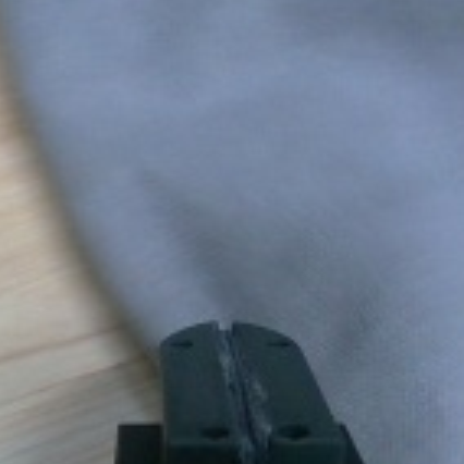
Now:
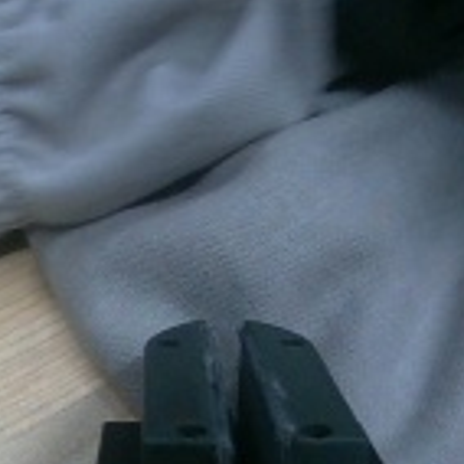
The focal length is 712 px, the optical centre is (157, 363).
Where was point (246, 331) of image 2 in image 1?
on the gripper
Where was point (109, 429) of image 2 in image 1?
on the gripper
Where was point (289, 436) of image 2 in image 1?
on the gripper
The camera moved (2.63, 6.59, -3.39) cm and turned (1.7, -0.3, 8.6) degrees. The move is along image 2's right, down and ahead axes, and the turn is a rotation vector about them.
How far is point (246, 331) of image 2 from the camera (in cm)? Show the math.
In image 1: it moves with the camera, so can't triangulate
Depth ≈ 9.7 cm
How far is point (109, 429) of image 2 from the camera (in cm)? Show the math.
In image 1: it moves with the camera, so can't triangulate
Depth ≈ 9.0 cm
